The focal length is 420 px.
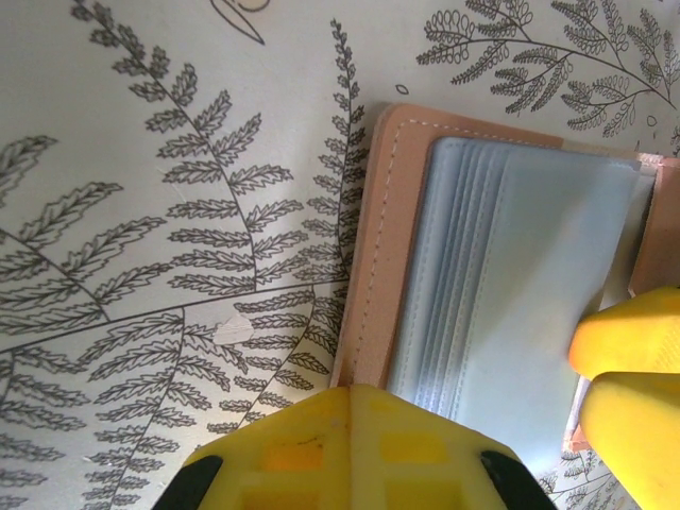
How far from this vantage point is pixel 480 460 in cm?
6.1

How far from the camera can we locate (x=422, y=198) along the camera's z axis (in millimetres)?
85

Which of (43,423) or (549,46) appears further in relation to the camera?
(549,46)

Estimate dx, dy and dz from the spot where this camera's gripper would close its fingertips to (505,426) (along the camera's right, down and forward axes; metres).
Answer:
(0.044, 0.015, 0.024)

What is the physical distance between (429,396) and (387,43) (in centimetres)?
7.8

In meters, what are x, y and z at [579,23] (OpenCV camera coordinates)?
(0.059, -0.058, 0.102)

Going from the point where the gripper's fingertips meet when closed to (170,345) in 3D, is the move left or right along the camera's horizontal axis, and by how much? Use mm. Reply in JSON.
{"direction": "left", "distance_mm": 32}

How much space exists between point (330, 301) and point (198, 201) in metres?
0.034

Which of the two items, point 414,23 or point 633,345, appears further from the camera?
point 633,345

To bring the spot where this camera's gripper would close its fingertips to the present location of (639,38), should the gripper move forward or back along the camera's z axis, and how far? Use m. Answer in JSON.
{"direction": "forward", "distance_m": 0.023}

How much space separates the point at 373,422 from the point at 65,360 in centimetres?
5.2

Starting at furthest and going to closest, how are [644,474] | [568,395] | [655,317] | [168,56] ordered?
[568,395]
[655,317]
[644,474]
[168,56]

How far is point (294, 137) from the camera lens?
73 mm

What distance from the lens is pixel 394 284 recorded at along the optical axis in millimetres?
89

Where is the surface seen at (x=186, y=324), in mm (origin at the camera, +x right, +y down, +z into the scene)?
(-28, 12, 73)

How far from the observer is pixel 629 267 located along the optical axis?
0.454 feet

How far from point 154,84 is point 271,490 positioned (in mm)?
61

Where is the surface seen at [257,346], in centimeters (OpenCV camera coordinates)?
(-1.7, 1.8, 8.2)

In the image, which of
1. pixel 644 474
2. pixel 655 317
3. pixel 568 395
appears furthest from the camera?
pixel 568 395

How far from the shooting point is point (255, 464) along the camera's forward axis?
0.208 ft

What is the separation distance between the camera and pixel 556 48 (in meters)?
0.101

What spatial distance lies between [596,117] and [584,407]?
0.079 m

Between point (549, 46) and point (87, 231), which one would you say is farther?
point (549, 46)

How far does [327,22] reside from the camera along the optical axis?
0.071 meters

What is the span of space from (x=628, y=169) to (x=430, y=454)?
0.294 feet

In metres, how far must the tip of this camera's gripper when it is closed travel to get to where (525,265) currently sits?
0.053

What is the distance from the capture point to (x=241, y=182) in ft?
0.233
